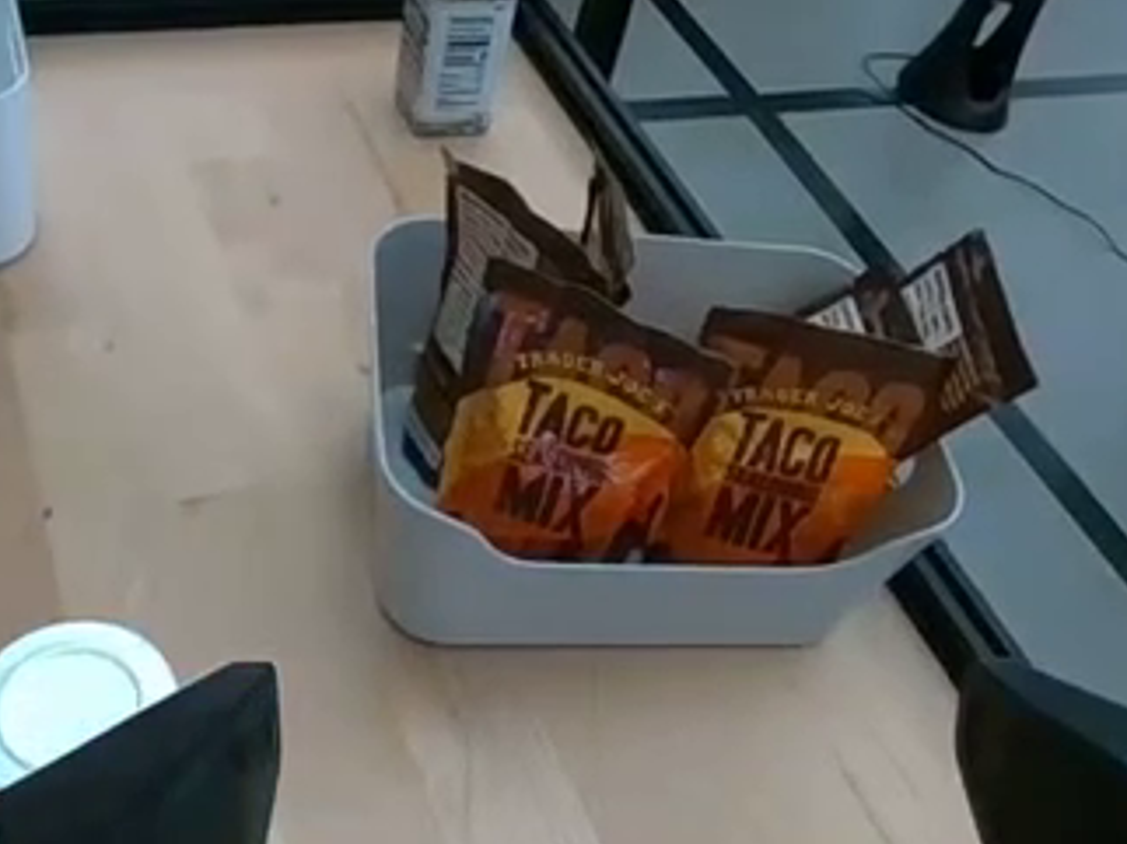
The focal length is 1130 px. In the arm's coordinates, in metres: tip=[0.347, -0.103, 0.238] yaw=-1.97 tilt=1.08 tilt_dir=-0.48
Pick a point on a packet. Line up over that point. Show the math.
Packet: pixel (589, 397)
Spot straight below the gripper: below the picture
Gap right in the picture ≈ 0.037 m
Gap up in the picture ≈ 0.201 m
Picture right, in the arm's axes = (cos(yaw), sin(yaw)) = (cos(-1.97), sin(-1.97)) = (-0.389, -0.921)
Picture up, in the arm's axes = (-sin(yaw), cos(yaw)) = (0.921, -0.389)
Move = gap right × picture right + gap up × picture up = 0.037 × (-0.389, -0.921) + 0.201 × (0.921, -0.389) = (0.171, -0.112) m
Target = tip + move = (0.347, -0.103) + (0.171, -0.112) = (0.518, -0.215) m
Length of the move = √(0.171² + (-0.112)²) = 0.204 m
Lined up before the move (within 0.02 m)? 0.204 ≥ 0.02, so no
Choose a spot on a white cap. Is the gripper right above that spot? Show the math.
White cap: pixel (85, 670)
Spot straight below the gripper: below the picture
Gap right in the picture ≈ -0.086 m
Gap up in the picture ≈ 0.080 m
Picture right, in the arm's axes = (cos(yaw), sin(yaw)) = (cos(-1.97), sin(-1.97)) = (-0.389, -0.921)
Picture up, in the arm's axes = (-sin(yaw), cos(yaw)) = (0.921, -0.389)
Move = gap right × picture right + gap up × picture up = -0.086 × (-0.389, -0.921) + 0.080 × (0.921, -0.389) = (0.107, 0.048) m
Target = tip + move = (0.347, -0.103) + (0.107, 0.048) = (0.454, -0.055) m
Length of the move = √(0.107² + 0.048²) = 0.117 m
Lined up (within 0.02 m)? 0.117 ≥ 0.02, so no
